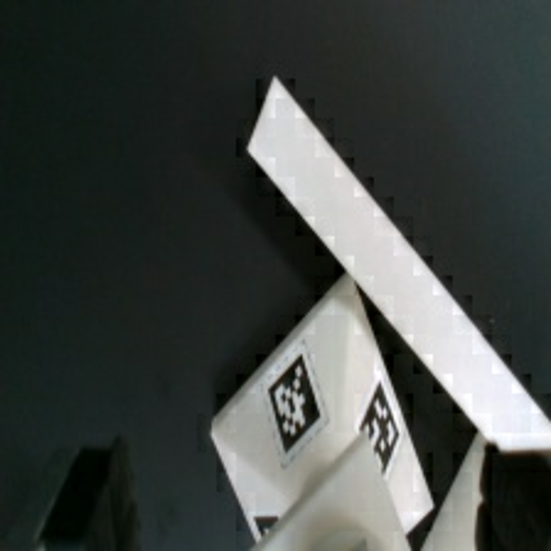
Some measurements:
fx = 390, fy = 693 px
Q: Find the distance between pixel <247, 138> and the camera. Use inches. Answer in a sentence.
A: Pixel <247, 138> sits about 7.5 inches away.
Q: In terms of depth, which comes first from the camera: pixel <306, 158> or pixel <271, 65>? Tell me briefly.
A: Pixel <306, 158>, it seems.
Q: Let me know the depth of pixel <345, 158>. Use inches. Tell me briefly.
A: Estimated at 7.6 inches.
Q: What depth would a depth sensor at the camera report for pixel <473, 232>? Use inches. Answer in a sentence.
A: Pixel <473, 232> sits about 7.9 inches away.
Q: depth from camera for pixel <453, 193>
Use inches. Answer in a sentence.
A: The camera is 7.7 inches from pixel <453, 193>.
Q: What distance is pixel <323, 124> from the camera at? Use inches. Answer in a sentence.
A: It's about 7.5 inches away.
